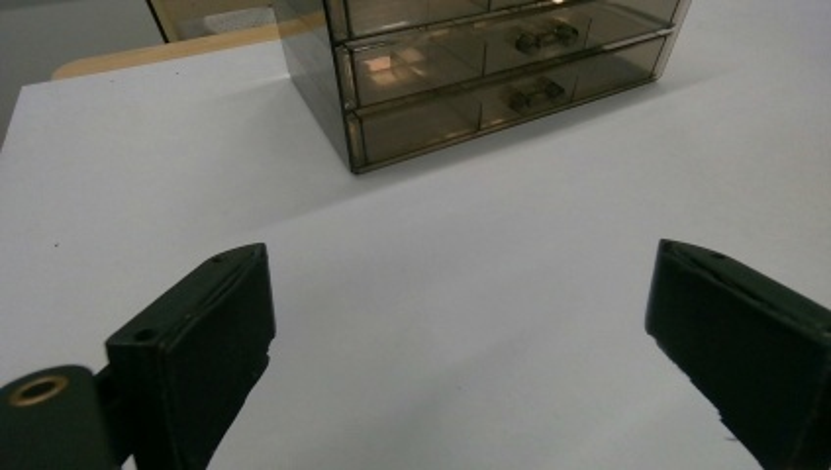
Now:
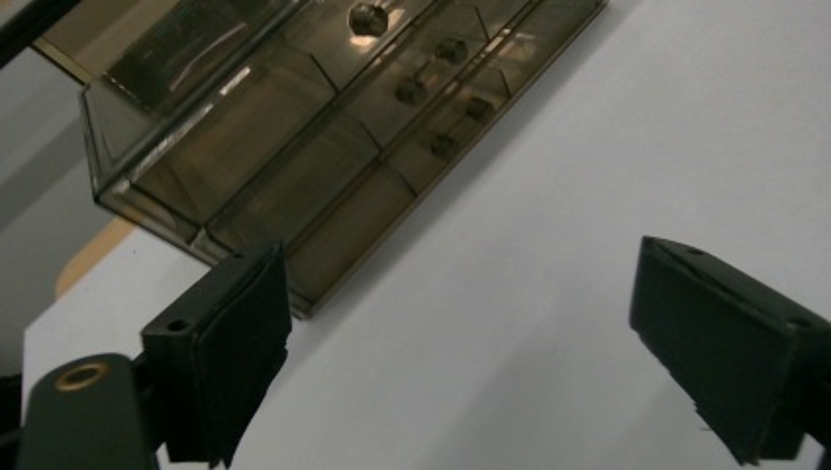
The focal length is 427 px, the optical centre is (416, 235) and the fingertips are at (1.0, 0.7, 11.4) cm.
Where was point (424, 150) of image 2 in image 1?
[502, 100]
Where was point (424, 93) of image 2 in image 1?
[537, 52]
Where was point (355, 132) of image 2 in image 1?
[478, 47]
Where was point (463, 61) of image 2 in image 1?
[569, 49]
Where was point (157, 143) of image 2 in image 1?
out of view
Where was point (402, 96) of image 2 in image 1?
[520, 45]
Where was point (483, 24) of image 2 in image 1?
[587, 33]
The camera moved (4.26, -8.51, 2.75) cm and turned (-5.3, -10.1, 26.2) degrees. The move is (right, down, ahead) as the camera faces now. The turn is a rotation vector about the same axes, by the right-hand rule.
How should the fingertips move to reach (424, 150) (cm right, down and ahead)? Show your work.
Match in image 1: (502, 100)
Lens distortion: small
Without the rotation = (502, 100) rotated by (5.3, 10.1, -26.2) degrees = (501, 6)
Parallax in y = 6 - 150 = -144 px
Pixels from centre = 6 - 235 = -229 px
Depth = (focal length * move down - pixels from centre * move ahead) / parallax = (427 * (-8.51) - (-229) * 2.75) / (-144) = (-3633.77 - (-629.75)) / (-144) = -3004.02 / (-144) = 20.9 cm
Right of the camera = (x - centre x) * depth / focal length = (424 - 416) * 20.9 / 427 = 0.4 cm
Down from the camera = (y - centre y) * depth / focal length = (150 - 235) * 20.9 / 427 = -4.2 cm
From the fingertips = (right, down, depth) - fingertips = (0.4, -4.2, 20.9) - (1.0, 0.7, 11.4) = (-0.6, -4.9, 9.5) cm
Between the fingers? no
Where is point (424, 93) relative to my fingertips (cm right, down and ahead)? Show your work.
Match in image 1: (537, 52)
Lens distortion: small
Without the rotation = (537, 52) rotated by (5.3, 10.1, -26.2) degrees = (514, -63)
Parallax in y = -63 - 93 = -156 px
Pixels from centre = -63 - 235 = -298 px
Depth = (focal length * move down - pixels from centre * move ahead) / parallax = (427 * (-8.51) - (-298) * 2.75) / (-156) = (-3633.77 - (-819.5)) / (-156) = -2814.27 / (-156) = 18.0 cm
Right of the camera = (x - centre x) * depth / focal length = (424 - 416) * 18.0 / 427 = 0.3 cm
Down from the camera = (y - centre y) * depth / focal length = (93 - 235) * 18.0 / 427 = -6.0 cm
From the fingertips = (right, down, depth) - fingertips = (0.3, -6.0, 18.0) - (1.0, 0.7, 11.4) = (-0.7, -6.7, 6.6) cm
Between the fingers? no
